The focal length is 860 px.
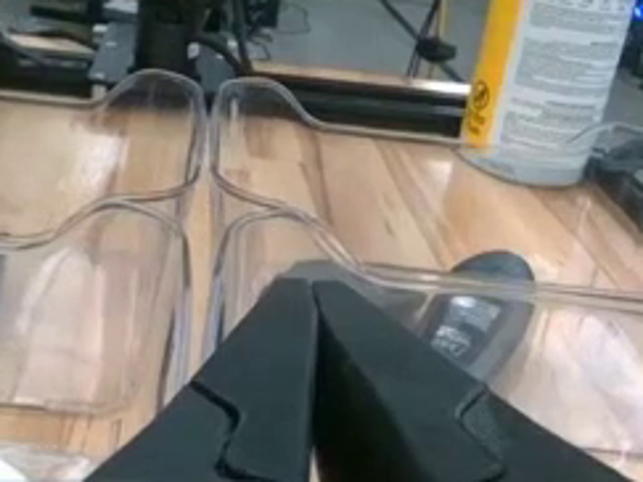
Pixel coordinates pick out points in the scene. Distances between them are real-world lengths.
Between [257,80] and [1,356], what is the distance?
46.9cm

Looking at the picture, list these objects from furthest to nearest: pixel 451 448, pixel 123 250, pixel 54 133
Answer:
pixel 54 133 → pixel 123 250 → pixel 451 448

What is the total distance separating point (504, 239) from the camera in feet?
1.974

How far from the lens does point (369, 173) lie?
0.680m

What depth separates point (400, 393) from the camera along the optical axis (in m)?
0.076

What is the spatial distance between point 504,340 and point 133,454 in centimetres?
30.4

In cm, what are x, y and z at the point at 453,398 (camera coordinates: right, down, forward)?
(1.1, 1.3, 7.5)

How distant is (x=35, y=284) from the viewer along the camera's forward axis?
322 millimetres

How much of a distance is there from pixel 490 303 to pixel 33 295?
0.581 feet

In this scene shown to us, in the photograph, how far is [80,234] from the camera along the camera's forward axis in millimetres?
312

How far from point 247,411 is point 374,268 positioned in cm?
26.2

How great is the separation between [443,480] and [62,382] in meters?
0.313

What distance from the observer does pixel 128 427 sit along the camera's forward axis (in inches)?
14.19

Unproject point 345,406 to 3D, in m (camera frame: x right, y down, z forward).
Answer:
(0.002, 0.016, 0.085)

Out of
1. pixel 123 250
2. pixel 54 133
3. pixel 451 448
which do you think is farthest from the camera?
pixel 54 133

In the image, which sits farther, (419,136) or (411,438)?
(419,136)

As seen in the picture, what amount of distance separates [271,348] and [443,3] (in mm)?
1261

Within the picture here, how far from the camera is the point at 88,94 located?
2.383 feet

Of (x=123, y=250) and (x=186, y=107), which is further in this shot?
(x=186, y=107)

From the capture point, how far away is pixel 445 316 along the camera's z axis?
34.1cm

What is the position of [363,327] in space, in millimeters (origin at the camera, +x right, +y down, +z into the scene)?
(4, 9, 91)

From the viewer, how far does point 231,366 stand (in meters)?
0.079

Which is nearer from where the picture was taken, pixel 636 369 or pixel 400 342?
pixel 400 342
